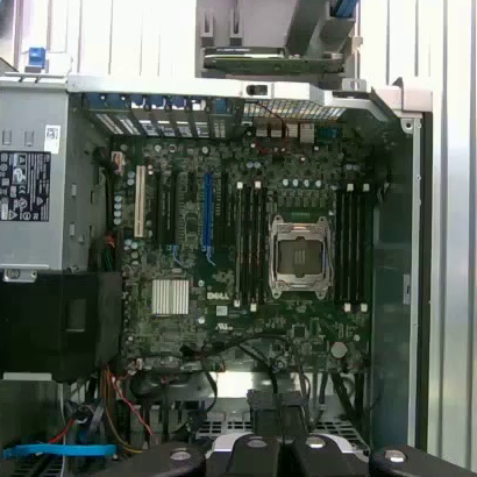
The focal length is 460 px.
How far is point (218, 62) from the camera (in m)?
0.22
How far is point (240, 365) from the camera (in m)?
0.22
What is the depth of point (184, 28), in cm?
22.3
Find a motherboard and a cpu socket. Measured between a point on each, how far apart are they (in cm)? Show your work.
Motherboard: at (244, 233), depth ≈ 22.0 cm
Cpu socket: at (293, 271), depth ≈ 22.1 cm
Offset across the image ≈ 3.0 cm
Depth offset = 22.1 - 22.0 = 0.1 cm
Distance = √(offset across the image² + depth offset²) = √(3.0² + 0.1²) = 3.0 cm
